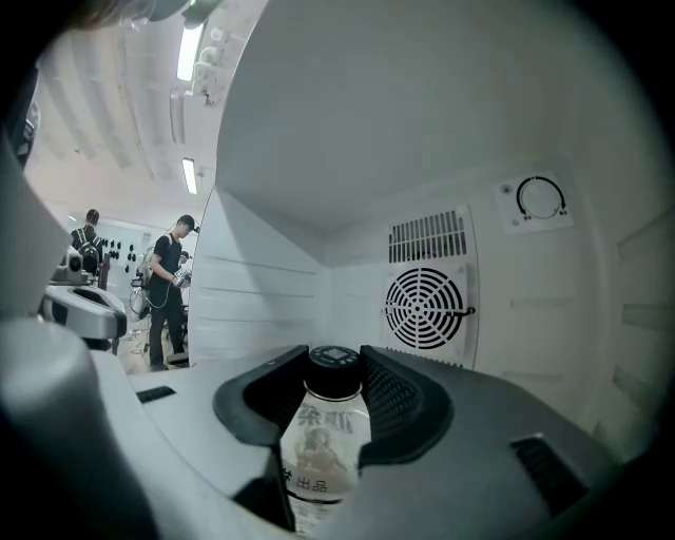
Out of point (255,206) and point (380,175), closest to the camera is point (380,175).
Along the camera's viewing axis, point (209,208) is 7.1 inches out.
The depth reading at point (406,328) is 6.1 inches.
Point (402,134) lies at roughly 3.8 inches from the camera.
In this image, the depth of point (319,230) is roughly 11.2 inches.
